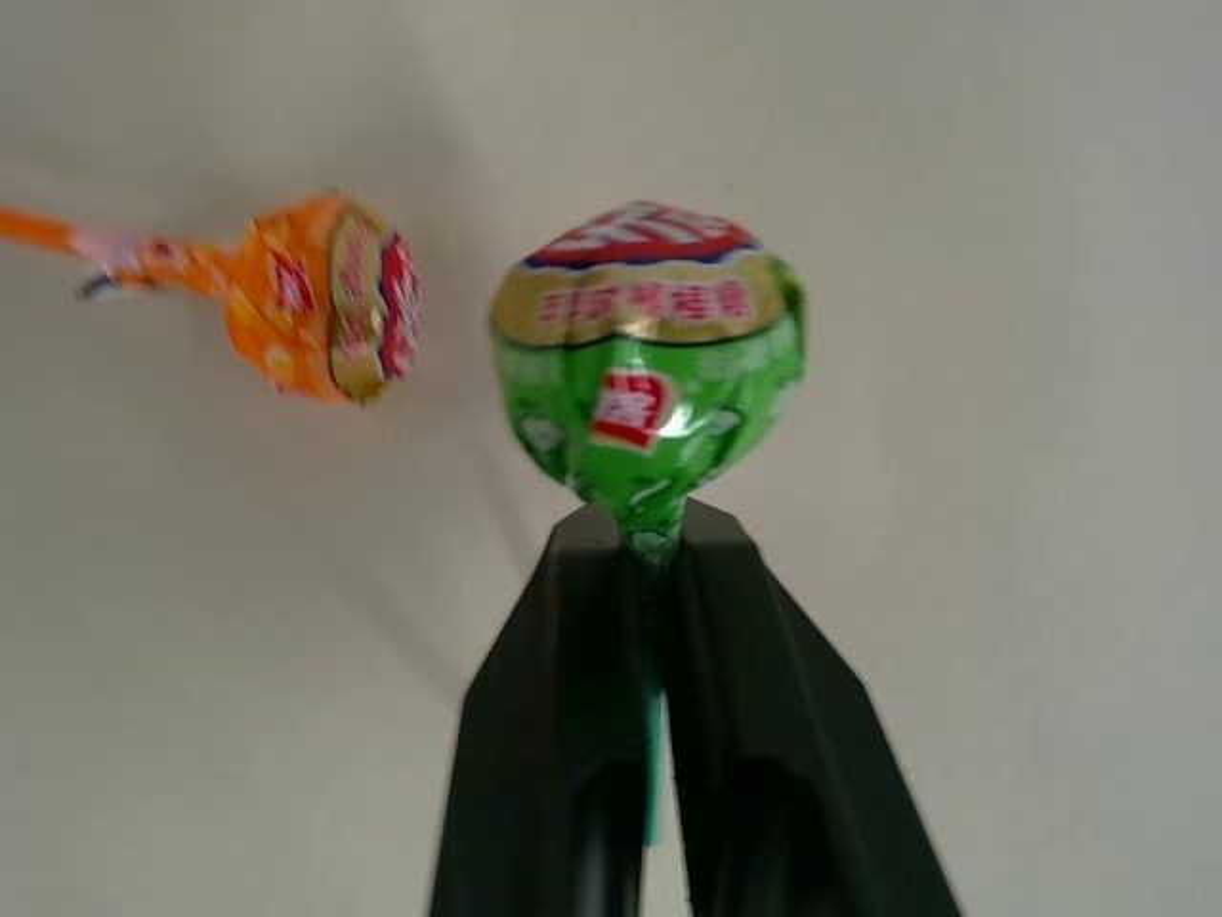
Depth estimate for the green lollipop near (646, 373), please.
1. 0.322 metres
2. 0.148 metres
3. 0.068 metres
3. 0.068 metres
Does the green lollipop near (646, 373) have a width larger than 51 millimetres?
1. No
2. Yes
1. No
